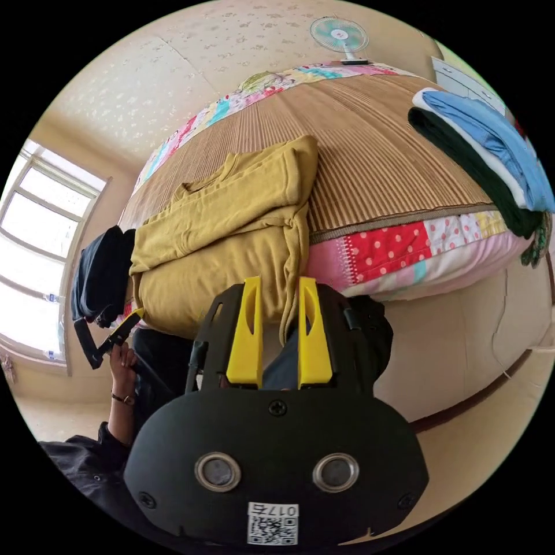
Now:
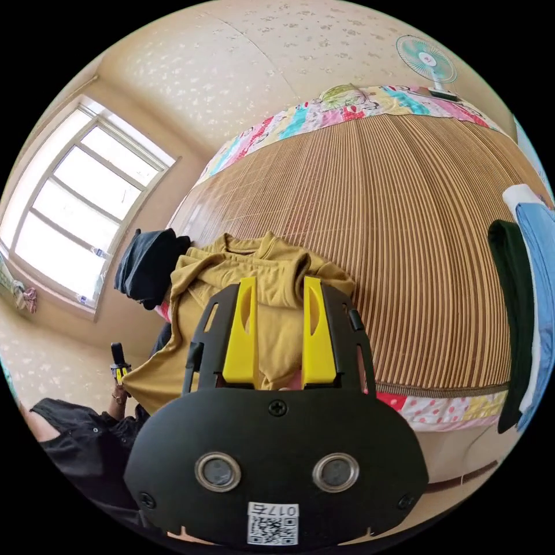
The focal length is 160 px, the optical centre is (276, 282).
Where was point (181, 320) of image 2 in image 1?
[147, 305]
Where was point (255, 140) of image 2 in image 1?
[184, 136]
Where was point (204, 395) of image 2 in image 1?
on the gripper
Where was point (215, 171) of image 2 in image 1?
[149, 175]
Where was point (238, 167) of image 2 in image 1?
[173, 159]
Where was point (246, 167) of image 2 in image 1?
[182, 154]
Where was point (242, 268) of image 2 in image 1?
[206, 203]
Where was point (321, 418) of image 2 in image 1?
on the gripper
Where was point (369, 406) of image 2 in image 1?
on the gripper
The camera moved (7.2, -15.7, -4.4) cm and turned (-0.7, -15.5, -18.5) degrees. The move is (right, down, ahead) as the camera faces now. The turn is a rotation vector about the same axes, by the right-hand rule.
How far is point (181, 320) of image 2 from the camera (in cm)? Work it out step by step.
In image 1: (147, 305)
Lens distortion: too large to triangulate
Depth ≈ 45.0 cm
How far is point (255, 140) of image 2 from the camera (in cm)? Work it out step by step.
In image 1: (184, 136)
Lens distortion: too large to triangulate
Depth ≈ 85.2 cm
